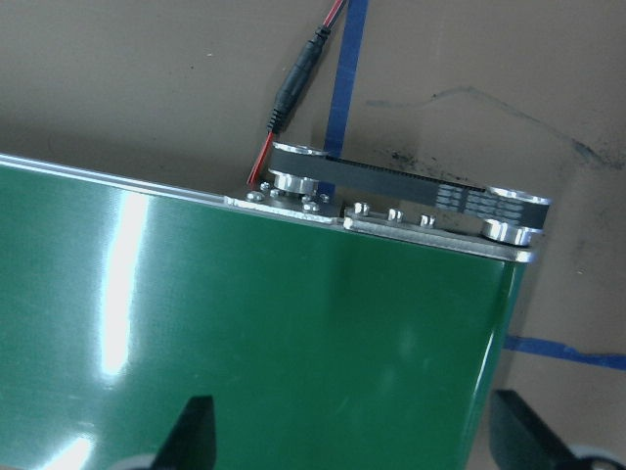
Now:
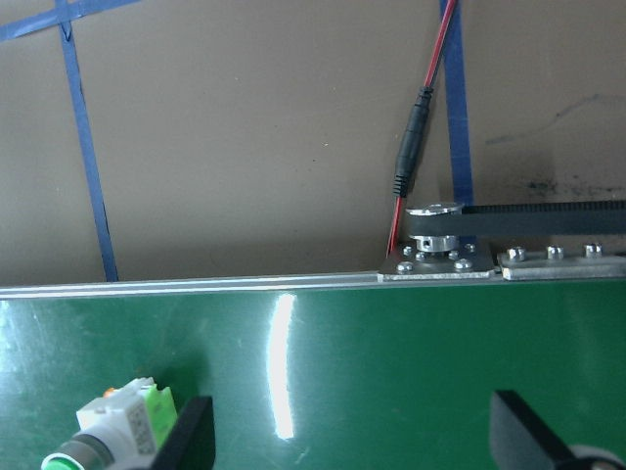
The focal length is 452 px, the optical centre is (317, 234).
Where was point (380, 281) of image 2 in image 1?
[225, 204]
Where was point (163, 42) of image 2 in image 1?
out of view
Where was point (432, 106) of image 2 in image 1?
[326, 48]
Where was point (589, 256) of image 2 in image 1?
[422, 225]
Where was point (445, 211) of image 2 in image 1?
[310, 152]
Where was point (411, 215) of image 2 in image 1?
[276, 149]
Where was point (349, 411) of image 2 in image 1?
[162, 331]
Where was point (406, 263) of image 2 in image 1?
[257, 193]
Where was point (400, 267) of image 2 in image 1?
[250, 195]
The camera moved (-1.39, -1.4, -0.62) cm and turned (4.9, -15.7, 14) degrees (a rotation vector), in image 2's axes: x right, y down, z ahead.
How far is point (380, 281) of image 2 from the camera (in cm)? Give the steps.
In image 1: (225, 204)
Lens distortion: small
With the camera's turn undone = (225, 204) rotated by (-4.9, 15.7, -14) degrees = (349, 250)
Shift in x = 349 − 380 = -31 px
Pixels from centre = 349 − 317 = 32 px
Depth = (focal length × move right − pixels from centre × move ahead) / shift = (452 × (-1.39) − 32 × (-0.62)) / (-31) = (-628.28 − (-19.84)) / (-31) = -608.44 / (-31) = 19.6 cm
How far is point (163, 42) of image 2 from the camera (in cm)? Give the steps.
In image 1: out of view, so can't triangulate
Estimated depth ≈ 28.2 cm
